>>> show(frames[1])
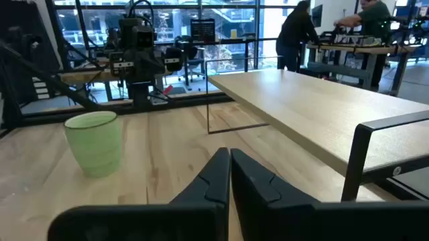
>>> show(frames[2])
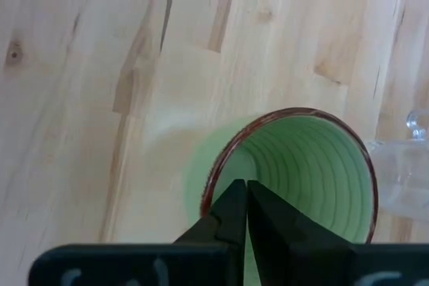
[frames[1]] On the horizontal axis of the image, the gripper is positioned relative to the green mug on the right.
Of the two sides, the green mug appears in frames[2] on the right.
